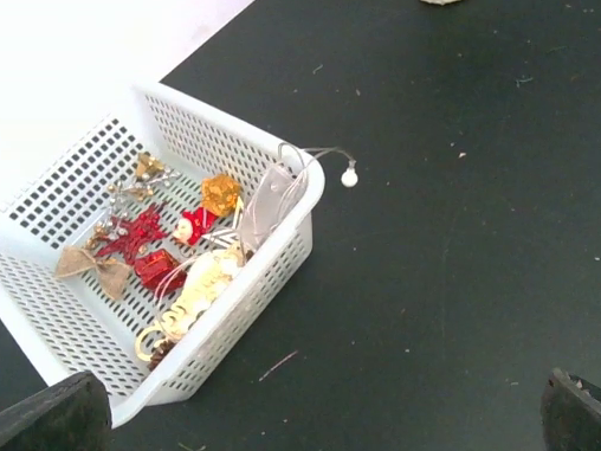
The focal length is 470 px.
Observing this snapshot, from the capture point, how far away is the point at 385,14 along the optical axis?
635 millimetres

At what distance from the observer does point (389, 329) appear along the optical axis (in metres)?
0.39

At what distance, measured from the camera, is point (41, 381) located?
48.9 cm

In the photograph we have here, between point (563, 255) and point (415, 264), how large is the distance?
0.406ft

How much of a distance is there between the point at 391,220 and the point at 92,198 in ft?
1.20

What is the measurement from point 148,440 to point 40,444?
0.38 m

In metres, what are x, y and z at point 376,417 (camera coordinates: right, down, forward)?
(0.060, 0.151, 0.358)

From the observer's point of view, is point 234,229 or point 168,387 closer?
point 168,387

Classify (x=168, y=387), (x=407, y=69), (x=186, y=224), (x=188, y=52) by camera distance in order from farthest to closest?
1. (x=188, y=52)
2. (x=407, y=69)
3. (x=186, y=224)
4. (x=168, y=387)

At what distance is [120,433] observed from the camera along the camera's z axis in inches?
16.76

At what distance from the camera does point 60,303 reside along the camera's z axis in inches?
18.93

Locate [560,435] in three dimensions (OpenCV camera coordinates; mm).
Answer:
(49, 40, 84)

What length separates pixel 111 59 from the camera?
672 millimetres

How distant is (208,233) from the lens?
0.50 metres

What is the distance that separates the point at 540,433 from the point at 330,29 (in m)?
0.56

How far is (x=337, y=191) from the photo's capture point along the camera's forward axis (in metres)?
0.49

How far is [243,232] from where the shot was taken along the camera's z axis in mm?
416

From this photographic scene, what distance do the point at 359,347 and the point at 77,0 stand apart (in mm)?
558

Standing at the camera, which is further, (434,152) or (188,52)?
(188,52)

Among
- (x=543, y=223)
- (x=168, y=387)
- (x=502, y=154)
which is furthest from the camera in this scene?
(x=502, y=154)

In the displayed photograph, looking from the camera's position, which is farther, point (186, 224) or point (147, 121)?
point (147, 121)

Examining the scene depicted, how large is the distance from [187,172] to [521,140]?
380mm

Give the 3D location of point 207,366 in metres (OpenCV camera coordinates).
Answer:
(-0.080, 0.122, 0.403)
